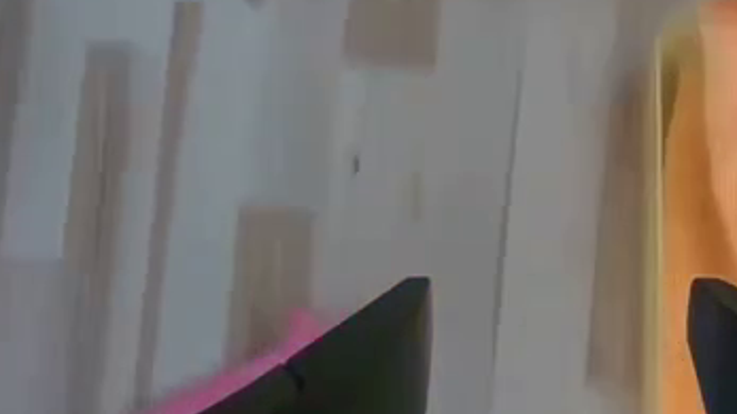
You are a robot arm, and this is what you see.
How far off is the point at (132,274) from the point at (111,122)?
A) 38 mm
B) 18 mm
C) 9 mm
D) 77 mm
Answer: D
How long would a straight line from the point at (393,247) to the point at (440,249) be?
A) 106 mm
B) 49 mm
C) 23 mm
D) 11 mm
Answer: C
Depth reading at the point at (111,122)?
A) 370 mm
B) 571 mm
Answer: A
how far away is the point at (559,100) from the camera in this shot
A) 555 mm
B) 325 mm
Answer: B
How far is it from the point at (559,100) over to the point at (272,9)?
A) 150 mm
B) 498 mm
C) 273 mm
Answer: A
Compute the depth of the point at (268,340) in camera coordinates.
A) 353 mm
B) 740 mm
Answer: A
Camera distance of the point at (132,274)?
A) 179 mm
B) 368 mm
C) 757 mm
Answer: B
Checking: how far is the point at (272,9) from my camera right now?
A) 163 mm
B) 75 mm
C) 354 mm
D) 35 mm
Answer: C
